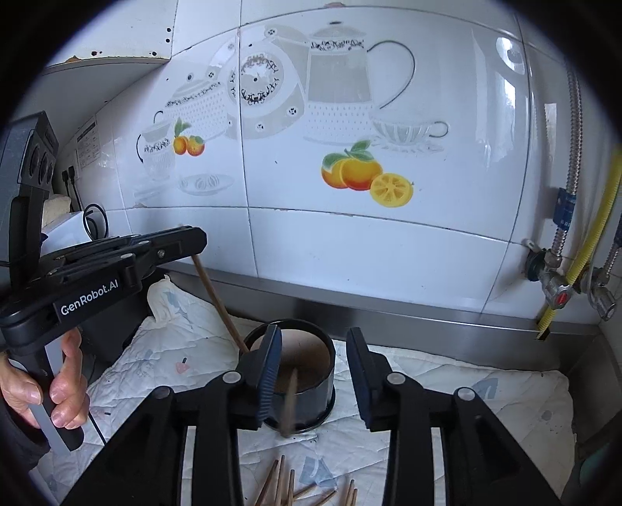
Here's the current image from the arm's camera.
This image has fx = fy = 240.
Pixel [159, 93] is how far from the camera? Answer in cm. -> 23.3
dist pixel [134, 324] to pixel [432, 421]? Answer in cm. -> 51.2
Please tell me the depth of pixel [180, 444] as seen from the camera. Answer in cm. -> 5.3
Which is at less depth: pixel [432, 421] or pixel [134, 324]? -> pixel [432, 421]
